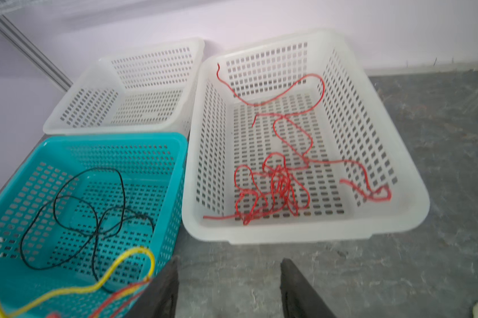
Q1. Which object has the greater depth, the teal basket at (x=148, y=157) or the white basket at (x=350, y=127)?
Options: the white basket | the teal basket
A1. the teal basket

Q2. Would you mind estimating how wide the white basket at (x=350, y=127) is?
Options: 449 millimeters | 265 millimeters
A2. 265 millimeters

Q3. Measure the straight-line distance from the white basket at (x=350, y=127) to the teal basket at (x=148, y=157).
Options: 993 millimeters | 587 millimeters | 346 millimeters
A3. 346 millimeters

